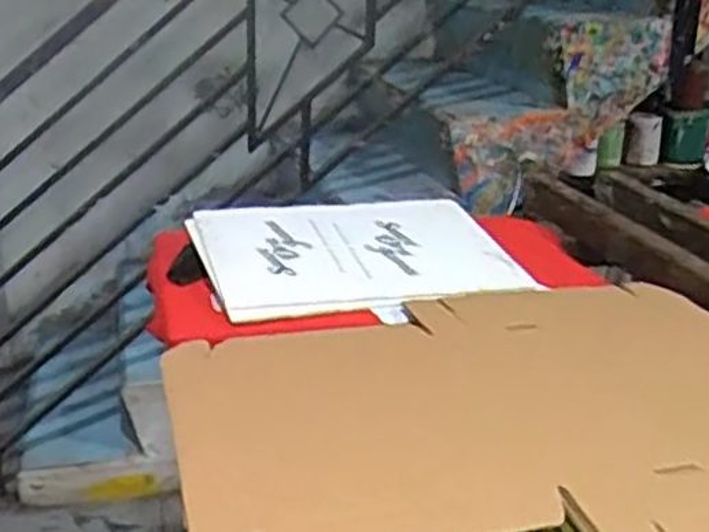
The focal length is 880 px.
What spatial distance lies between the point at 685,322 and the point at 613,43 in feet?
3.676

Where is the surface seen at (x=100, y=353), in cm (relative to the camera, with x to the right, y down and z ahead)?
(-72.5, 24.9, 248.0)

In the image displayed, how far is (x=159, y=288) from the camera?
1.140 m

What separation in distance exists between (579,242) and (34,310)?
6.415 ft

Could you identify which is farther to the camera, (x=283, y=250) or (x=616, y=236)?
(x=616, y=236)

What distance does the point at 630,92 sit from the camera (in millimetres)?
2036

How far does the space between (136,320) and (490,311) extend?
5.383ft

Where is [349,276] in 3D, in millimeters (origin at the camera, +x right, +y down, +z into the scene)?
(-7, 13, 1131)

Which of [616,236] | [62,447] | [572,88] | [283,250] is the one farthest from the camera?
[62,447]

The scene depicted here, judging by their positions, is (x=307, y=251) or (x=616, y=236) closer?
(x=307, y=251)

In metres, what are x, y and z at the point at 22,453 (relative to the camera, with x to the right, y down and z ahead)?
(-0.837, 0.472, 2.183)

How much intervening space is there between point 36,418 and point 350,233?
1498 mm

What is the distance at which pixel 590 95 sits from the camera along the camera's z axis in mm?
2045

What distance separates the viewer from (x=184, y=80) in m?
2.605

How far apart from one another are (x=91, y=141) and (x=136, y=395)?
3.170 ft

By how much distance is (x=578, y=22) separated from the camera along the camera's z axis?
6.569 ft

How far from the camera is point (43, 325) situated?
2.722 meters

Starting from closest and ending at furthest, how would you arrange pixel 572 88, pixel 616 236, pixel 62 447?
pixel 616 236, pixel 572 88, pixel 62 447

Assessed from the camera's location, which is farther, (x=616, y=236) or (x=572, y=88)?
(x=572, y=88)

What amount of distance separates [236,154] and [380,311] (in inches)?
63.12

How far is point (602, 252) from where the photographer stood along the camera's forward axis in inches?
53.41

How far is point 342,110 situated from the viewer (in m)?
2.720

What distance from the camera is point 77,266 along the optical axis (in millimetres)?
2751
